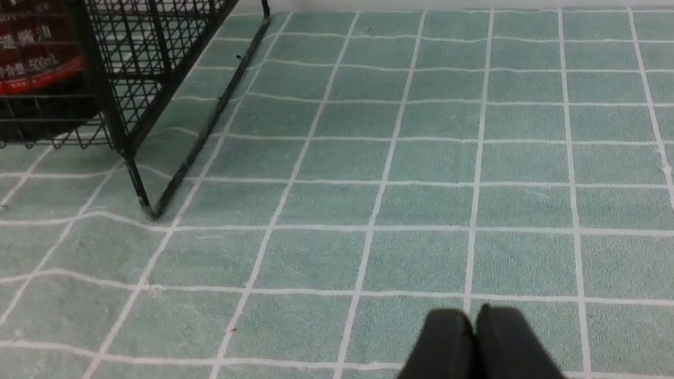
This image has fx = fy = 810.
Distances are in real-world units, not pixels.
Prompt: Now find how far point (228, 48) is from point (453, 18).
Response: About 15.6 cm.

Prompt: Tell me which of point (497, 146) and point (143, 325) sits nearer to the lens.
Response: Point (143, 325).

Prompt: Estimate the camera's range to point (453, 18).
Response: About 56.1 cm.

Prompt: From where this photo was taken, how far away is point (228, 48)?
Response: About 55.4 cm.

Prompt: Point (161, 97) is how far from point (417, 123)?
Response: About 13.8 cm.

